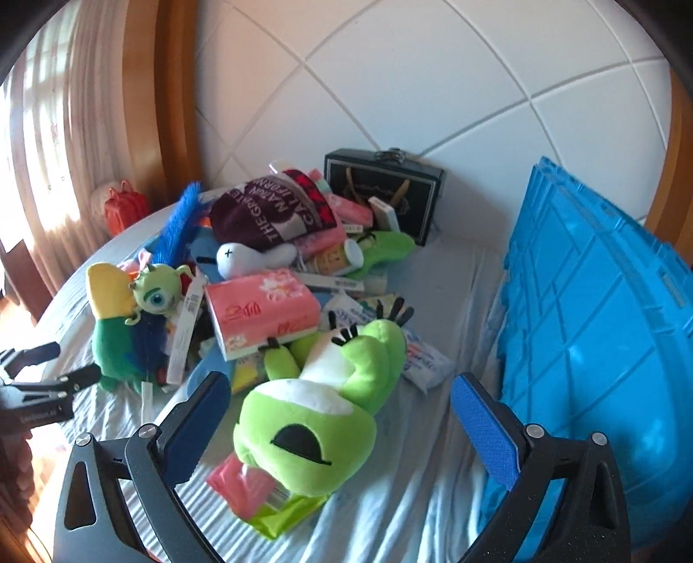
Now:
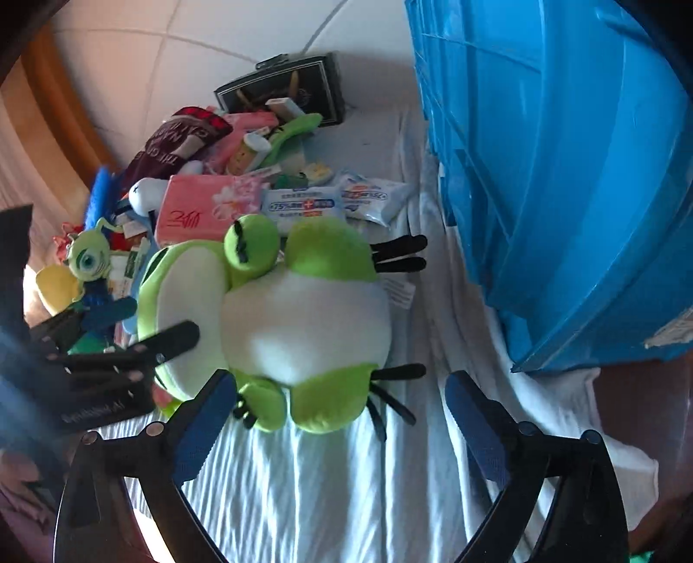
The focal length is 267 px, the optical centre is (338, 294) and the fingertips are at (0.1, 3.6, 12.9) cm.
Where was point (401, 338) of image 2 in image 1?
[397, 496]
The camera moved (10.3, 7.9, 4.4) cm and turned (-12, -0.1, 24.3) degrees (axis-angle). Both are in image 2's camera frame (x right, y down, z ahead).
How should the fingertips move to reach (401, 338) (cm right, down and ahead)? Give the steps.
Same point in image 1: (397, 496)
Lens distortion: too large to triangulate
Depth ≈ 21.8 cm
Right of the camera ≈ 5.3 cm
Down from the camera ≈ 3.7 cm
Offset = (right, down, depth) - fingertips = (5.3, 3.7, 21.8) - (0.1, 3.6, 12.9) = (5.2, 0.1, 8.9) cm
Is that point where the fingertips would close? no
